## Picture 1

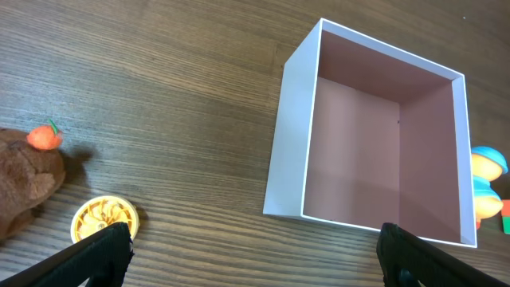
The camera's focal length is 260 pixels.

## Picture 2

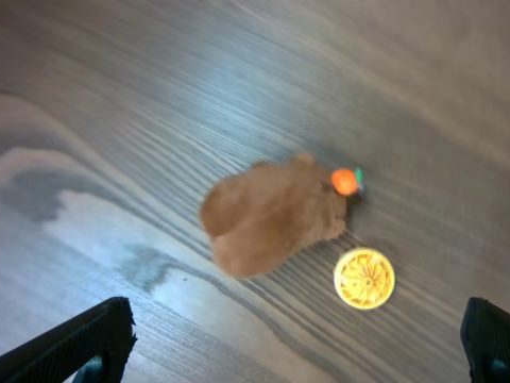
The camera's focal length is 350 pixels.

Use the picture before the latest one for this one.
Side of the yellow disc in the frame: left.
